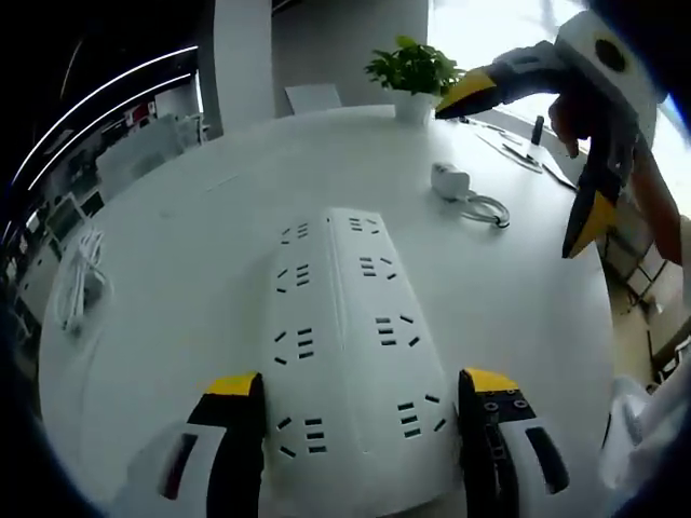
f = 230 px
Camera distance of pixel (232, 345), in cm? roughly 13.3 centimeters
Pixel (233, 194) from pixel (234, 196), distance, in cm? roughly 1.0 centimeters
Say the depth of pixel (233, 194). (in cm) roughly 28.7 centimeters
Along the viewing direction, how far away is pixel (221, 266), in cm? roughly 18.6 centimeters
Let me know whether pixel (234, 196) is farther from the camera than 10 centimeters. yes
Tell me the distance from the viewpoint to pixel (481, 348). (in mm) roughly 131 millimeters
